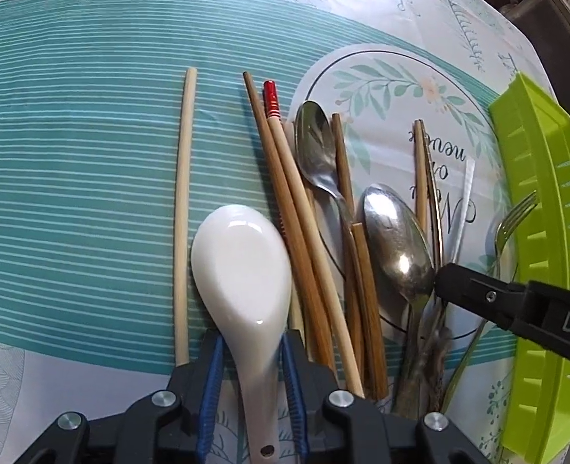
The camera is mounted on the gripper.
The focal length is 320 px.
Say how much deeper pixel [350, 262] sits than pixel [76, 347].
[A] 3.8 cm
[B] 14.8 cm
[C] 7.5 cm
A
What's the depth to pixel [75, 259]?
[A] 11.4 cm
[B] 5.0 cm
[C] 17.1 cm
[D] 7.6 cm
A
Estimate the distance that separates pixel [350, 167] and pixel [62, 58].
[A] 17.5 cm
[B] 8.4 cm
[C] 4.1 cm
A
How much larger is the depth of pixel [350, 167] than that of pixel [193, 230]?
[A] 0.6 cm
[B] 1.0 cm
[C] 1.7 cm
[D] 2.9 cm
D
Depth estimate for pixel [132, 402], please.
[A] 21.7 cm
[B] 10.9 cm
[C] 15.4 cm
B
